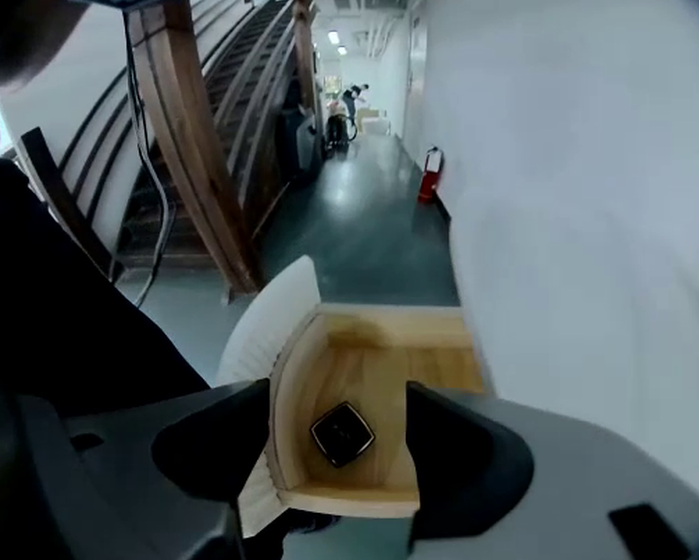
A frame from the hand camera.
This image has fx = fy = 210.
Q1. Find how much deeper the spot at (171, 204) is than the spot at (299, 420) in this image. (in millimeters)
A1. 981 millimeters

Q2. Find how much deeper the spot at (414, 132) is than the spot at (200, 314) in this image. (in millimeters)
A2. 1402 millimeters

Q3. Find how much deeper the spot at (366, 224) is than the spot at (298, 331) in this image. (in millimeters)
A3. 1306 millimeters

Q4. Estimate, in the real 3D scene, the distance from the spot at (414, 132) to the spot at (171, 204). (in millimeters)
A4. 2840 millimeters

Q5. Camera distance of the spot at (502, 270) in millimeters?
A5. 130 millimeters

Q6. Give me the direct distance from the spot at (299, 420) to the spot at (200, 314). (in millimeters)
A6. 1053 millimeters

